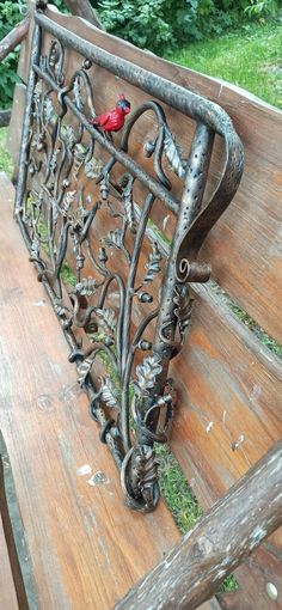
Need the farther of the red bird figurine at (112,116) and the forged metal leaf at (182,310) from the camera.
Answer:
The red bird figurine is farther.
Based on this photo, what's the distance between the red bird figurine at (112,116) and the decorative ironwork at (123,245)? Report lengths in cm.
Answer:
approx 18.2 centimeters
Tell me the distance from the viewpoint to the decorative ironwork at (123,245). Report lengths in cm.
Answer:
That's 128.2 centimeters.
